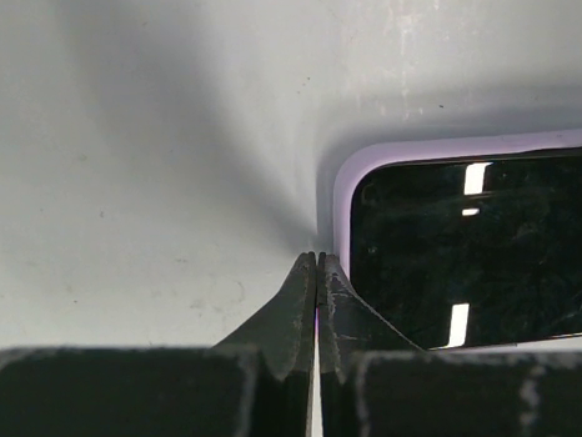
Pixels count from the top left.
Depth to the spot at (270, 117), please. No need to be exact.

0.13 metres.

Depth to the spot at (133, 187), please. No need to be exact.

0.14 metres.

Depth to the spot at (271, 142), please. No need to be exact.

0.14 metres.

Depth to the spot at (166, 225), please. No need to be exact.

0.15 metres.

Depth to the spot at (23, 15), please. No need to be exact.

0.12 metres.

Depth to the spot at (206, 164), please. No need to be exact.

0.14 metres.

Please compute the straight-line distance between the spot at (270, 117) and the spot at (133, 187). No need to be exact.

0.04 metres.

